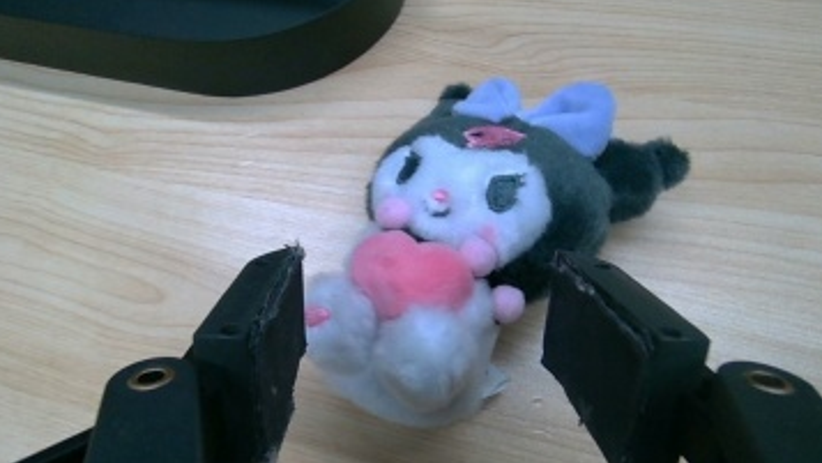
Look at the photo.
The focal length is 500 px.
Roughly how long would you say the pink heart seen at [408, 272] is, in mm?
29 millimetres, roughly.

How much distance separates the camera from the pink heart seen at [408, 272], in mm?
Its depth is about 125 millimetres.

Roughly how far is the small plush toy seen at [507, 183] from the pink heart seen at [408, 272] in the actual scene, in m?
approx 0.040 metres

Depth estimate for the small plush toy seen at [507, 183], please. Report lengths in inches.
It's roughly 5.5 inches from the lens.

